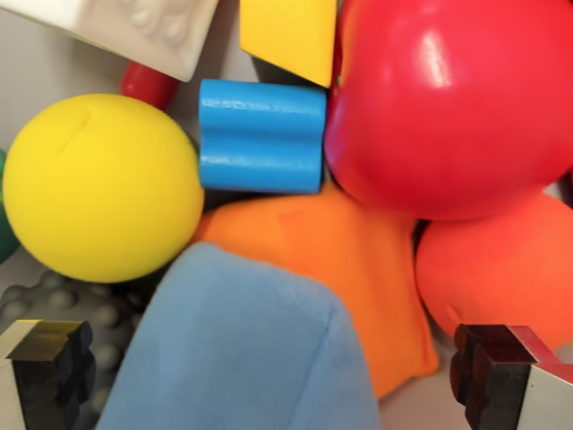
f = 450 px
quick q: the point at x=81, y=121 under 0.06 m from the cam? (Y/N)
N
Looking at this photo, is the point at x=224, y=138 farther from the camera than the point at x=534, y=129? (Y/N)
Y
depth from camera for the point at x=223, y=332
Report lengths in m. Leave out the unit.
0.118
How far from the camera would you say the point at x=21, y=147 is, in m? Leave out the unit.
0.133
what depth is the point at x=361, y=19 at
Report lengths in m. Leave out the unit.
0.117
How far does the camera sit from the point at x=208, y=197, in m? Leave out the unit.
0.183
